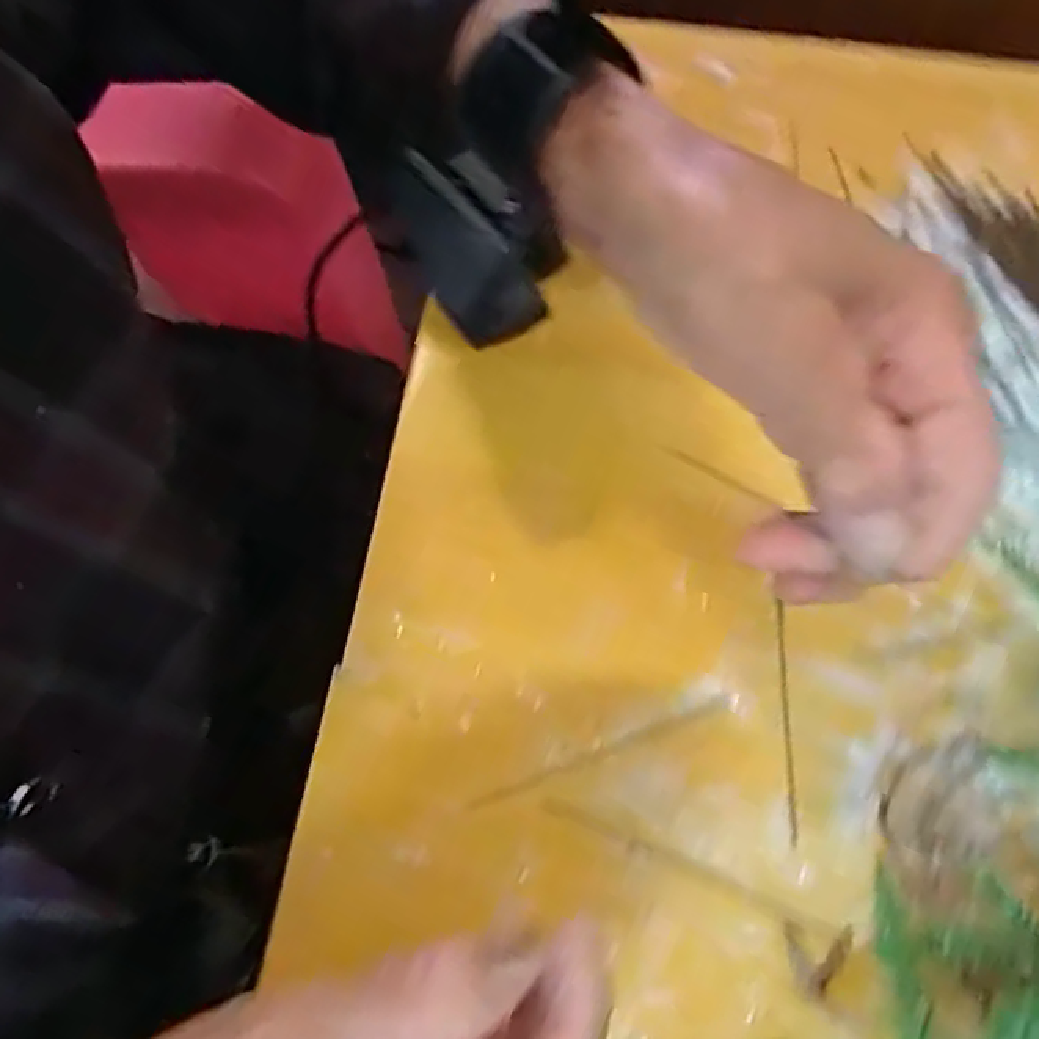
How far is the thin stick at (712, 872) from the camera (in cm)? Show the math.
Edge pixels: (548, 800), (840, 934)
Real size ≈ 10.1 cm
Size in the image = √((840 - 548)² + (934 - 800)²) = 321 px
Focal length ≈ 910 px
Depth = focal length · real size / size in the image = 910 · 10.1 / 321 = 28.6 cm
